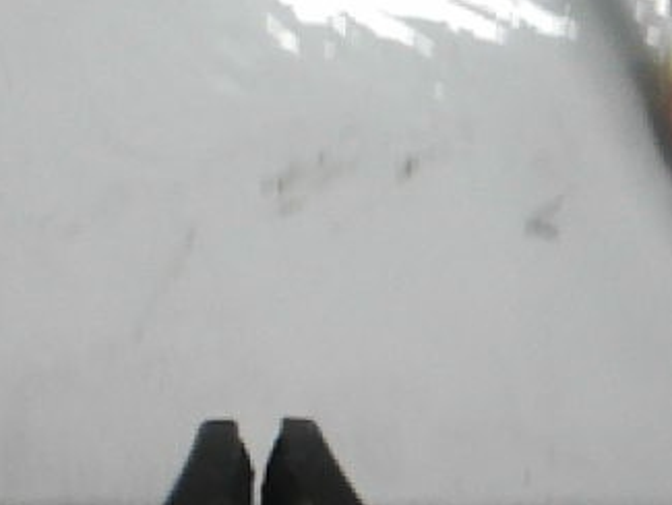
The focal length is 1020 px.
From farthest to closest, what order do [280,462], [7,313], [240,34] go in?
[240,34], [7,313], [280,462]

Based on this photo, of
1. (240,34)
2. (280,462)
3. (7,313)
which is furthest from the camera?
(240,34)

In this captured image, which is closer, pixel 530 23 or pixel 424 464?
pixel 424 464

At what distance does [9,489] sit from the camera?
8.51 inches

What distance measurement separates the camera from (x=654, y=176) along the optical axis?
0.245 meters

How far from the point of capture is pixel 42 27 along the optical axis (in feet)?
0.787

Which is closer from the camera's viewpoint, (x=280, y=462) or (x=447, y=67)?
(x=280, y=462)

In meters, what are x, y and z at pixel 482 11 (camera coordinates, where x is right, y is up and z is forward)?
(0.036, 0.059, 0.251)

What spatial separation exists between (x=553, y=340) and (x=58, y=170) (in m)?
0.119

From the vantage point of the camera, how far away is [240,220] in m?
0.234

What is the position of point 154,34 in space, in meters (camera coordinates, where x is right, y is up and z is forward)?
(-0.044, 0.053, 0.242)

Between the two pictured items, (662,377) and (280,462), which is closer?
(280,462)

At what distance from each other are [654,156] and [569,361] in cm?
5.4

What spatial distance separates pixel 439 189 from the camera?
0.787 feet

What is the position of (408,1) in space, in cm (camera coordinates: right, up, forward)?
(1.8, 6.2, 25.0)

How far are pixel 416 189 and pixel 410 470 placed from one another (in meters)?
0.063

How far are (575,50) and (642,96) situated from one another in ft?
0.062

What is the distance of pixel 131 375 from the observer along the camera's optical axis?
0.735ft

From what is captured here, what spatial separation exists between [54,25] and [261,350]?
0.093 meters

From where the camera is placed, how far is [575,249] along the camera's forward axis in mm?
239

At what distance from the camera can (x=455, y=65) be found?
24.7cm

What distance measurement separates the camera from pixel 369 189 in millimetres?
238

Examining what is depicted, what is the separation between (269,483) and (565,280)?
0.153 meters
